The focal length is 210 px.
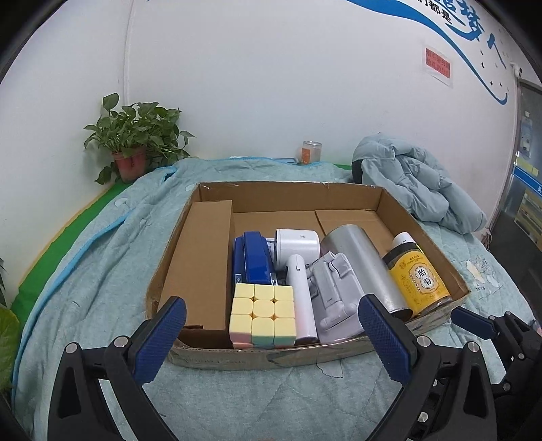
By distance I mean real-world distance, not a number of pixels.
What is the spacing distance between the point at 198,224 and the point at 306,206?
0.266 meters

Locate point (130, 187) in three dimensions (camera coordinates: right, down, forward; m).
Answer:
(-0.440, -0.147, 0.543)

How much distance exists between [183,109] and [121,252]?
692mm

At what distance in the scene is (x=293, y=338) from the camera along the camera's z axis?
6.45 inches

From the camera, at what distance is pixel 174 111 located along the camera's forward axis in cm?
69.7

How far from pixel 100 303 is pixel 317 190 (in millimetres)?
499

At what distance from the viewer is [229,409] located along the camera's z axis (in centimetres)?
16.3

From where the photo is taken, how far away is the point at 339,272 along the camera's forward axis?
0.795ft

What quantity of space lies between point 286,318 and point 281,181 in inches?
13.51

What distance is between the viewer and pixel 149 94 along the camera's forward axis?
65.7 centimetres

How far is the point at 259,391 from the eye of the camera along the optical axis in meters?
0.185

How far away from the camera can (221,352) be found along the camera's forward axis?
0.170 metres

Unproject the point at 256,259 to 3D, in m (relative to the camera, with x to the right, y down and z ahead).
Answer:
(-0.016, 0.029, 0.248)

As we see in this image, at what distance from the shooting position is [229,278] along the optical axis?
0.261 meters

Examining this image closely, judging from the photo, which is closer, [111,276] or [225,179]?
[111,276]

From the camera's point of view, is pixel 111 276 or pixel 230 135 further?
pixel 230 135

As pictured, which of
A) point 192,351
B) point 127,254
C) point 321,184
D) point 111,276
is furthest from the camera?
point 321,184

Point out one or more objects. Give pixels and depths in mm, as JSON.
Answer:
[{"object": "blue stapler", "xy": [252, 258], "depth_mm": 249}, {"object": "small jar", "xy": [310, 153], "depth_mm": 834}, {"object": "white folding case", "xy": [335, 292], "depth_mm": 223}, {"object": "open cardboard box", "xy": [271, 355], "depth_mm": 180}, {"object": "pastel cube", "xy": [263, 314], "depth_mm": 174}, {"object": "potted plant", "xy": [132, 149], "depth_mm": 611}]
